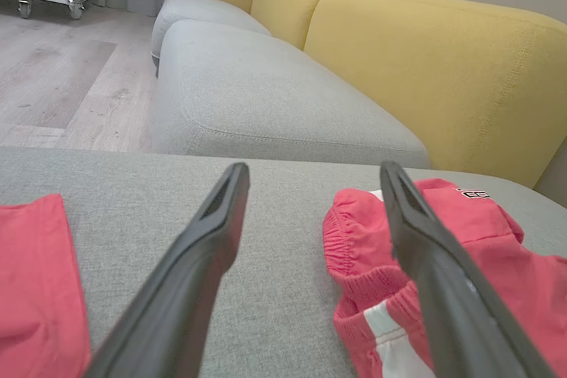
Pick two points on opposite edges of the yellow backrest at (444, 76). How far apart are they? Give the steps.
Actual size ≈ 41.3 cm
Edges: (429, 157), (460, 0)
Size in the image = sqrt((460 - 429)^2 + (157 - 0)^2) = 160 px
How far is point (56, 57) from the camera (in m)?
1.52
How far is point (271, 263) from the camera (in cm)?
24.0
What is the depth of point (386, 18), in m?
1.05
